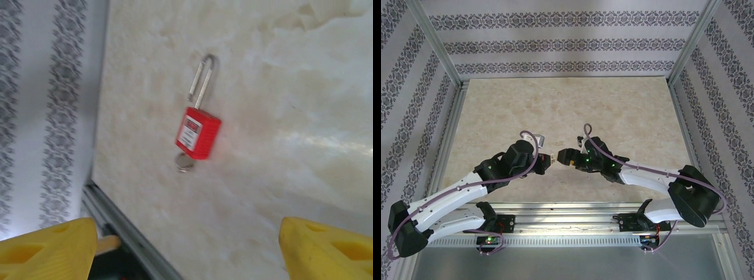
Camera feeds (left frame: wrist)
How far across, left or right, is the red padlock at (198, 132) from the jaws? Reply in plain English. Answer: The lateral offset of the red padlock at (198, 132) from the gripper fingertips is 1.2 centimeters to the right.
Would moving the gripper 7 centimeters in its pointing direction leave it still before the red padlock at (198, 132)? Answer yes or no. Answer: Yes
